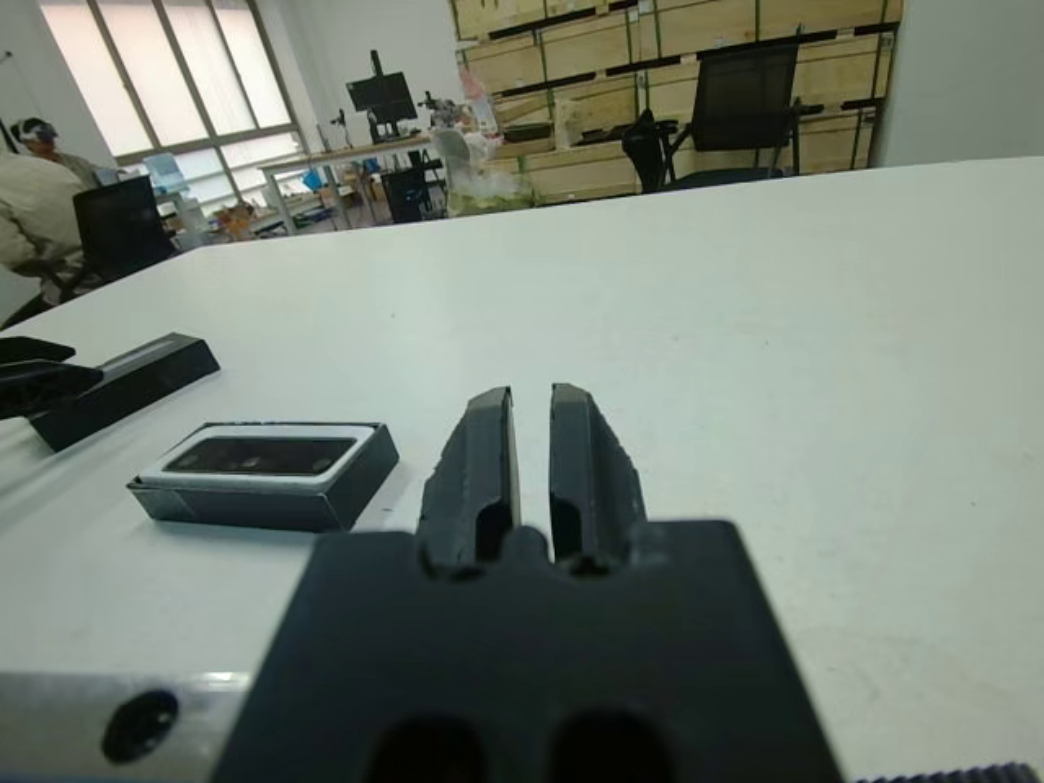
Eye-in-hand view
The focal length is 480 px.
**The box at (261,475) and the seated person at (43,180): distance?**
around 265.9 cm

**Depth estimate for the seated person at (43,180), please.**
around 183.8 cm

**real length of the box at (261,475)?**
around 11.2 cm

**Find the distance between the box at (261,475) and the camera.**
around 19.7 cm

